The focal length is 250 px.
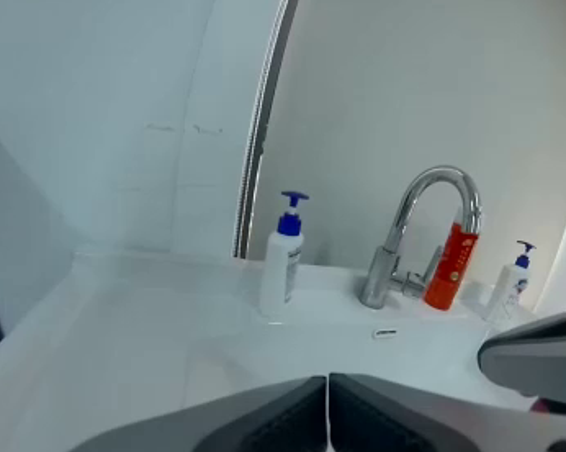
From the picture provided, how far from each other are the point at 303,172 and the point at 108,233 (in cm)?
37.8

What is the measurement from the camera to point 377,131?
52.7 centimetres

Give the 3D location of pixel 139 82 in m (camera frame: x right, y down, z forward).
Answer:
(-0.208, -0.205, 0.318)

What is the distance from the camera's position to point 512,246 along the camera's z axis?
2.322 ft

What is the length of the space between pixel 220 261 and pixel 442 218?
583 mm

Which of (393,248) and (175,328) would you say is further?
(393,248)

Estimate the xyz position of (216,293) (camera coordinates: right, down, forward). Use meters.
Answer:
(-0.099, 0.098, 0.355)

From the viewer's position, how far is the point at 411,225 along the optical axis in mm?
590

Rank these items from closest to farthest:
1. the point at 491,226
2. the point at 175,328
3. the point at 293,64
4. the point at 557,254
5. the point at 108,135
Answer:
the point at 175,328
the point at 108,135
the point at 293,64
the point at 491,226
the point at 557,254

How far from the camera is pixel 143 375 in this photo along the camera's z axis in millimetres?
205

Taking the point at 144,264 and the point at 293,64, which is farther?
the point at 293,64

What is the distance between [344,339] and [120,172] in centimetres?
42.0

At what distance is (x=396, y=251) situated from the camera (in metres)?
0.374

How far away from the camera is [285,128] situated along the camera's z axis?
1.644 ft

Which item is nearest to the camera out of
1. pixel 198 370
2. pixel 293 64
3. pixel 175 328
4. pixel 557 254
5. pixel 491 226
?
pixel 198 370

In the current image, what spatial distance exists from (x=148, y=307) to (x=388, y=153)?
1.847 feet

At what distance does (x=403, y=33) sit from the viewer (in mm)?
474

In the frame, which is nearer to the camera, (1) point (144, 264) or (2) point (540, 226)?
(1) point (144, 264)

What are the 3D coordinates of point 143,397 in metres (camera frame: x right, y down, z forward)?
(-0.132, 0.147, 0.182)

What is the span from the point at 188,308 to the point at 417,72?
689 mm

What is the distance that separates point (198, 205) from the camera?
37.6 centimetres

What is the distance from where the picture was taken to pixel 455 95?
529 millimetres

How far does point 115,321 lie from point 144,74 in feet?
1.083
